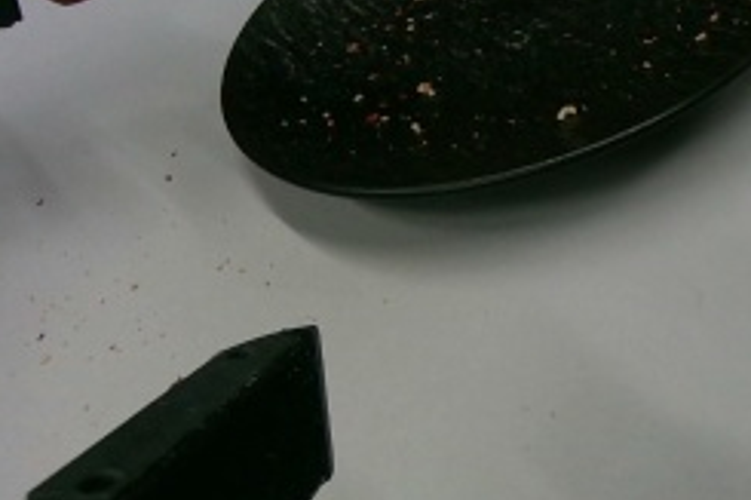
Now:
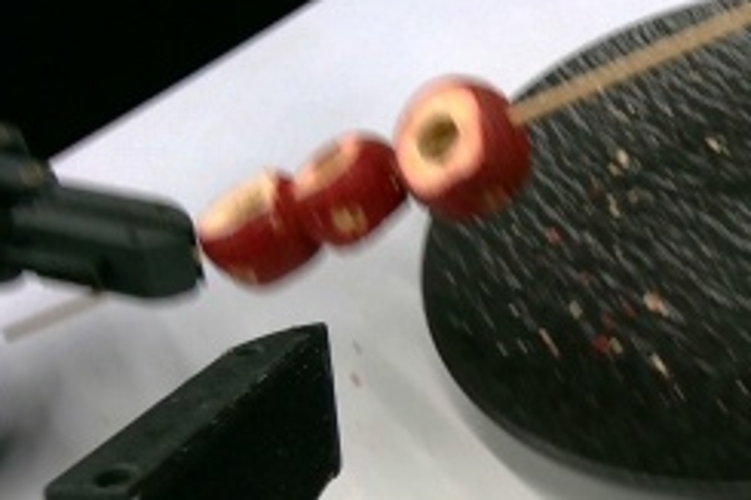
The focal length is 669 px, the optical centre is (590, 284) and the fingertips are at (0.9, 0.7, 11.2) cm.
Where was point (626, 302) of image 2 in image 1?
[402, 91]
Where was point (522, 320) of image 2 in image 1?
[309, 105]
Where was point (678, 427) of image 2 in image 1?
[415, 161]
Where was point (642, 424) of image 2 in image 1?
[386, 161]
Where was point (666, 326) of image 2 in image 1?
[430, 104]
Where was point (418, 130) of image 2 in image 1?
out of view
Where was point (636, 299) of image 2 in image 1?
[410, 88]
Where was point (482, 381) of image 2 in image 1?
[260, 142]
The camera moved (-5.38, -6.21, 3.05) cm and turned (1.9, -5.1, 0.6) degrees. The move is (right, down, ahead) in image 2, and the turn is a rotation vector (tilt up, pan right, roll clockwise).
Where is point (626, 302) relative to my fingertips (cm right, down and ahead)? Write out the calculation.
Same point in image 1: (402, 91)
Lens distortion: small
With the camera's turn undone = (402, 91) rotated by (-1.9, 5.1, -0.6) degrees = (464, 120)
Parallax in y = 120 − 302 = -182 px
Pixels from centre = 120 − 284 = -164 px
Depth = (focal length × move down − pixels from centre × move ahead) ÷ parallax = (669 × (-6.21) − (-164) × 3.05) ÷ (-182) = (-4154.49 − (-500.2)) ÷ (-182) = -3654.29 ÷ (-182) = 20.1 cm
Right of the camera = (x − centre x) × depth ÷ focal length = (626 − 590) × 20.1 ÷ 669 = 1.1 cm
Down from the camera = (y − centre y) × depth ÷ focal length = (302 − 284) × 20.1 ÷ 669 = 0.5 cm
Offset = (right, down, depth) − fingertips = (1.1, 0.5, 20.1) − (0.9, 0.7, 11.2) = (0.2, -0.2, 8.9) cm
Would the fingertips close on that exact spot? no
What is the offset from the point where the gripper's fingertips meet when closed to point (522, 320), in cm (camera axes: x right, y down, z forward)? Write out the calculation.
Same point in image 1: (309, 105)
Lens distortion: small
With the camera's turn undone = (309, 105) rotated by (-1.9, 5.1, -0.6) degrees = (377, 136)
Parallax in y = 136 − 320 = -184 px
Pixels from centre = 136 − 284 = -148 px
Depth = (focal length × move down − pixels from centre × move ahead) ÷ parallax = (669 × (-6.21) − (-148) × 3.05) ÷ (-184) = (-4154.49 − (-451.4)) ÷ (-184) = -3703.09 ÷ (-184) = 20.1 cm
Right of the camera = (x − centre x) × depth ÷ focal length = (522 − 590) × 20.1 ÷ 669 = -2.0 cm
Down from the camera = (y − centre y) × depth ÷ focal length = (320 − 284) × 20.1 ÷ 669 = 1.1 cm
Offset = (right, down, depth) − fingertips = (-2.0, 1.1, 20.1) − (0.9, 0.7, 11.2) = (-2.9, 0.4, 8.9) cm
Would the fingertips close on that exact spot? no
